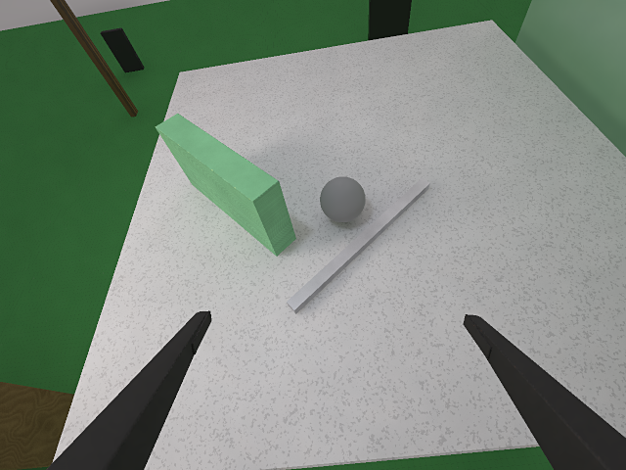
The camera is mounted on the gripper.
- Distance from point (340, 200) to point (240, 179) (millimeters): 136
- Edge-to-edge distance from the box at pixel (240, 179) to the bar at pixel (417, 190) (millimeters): 69
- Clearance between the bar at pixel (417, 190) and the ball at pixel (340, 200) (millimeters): 21
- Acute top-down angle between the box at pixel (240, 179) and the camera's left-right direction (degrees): 44
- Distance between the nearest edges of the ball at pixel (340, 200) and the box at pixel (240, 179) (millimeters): 51
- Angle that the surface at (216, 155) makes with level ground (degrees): 0
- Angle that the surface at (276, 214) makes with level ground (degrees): 90
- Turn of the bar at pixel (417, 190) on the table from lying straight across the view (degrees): 43
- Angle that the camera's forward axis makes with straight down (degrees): 35
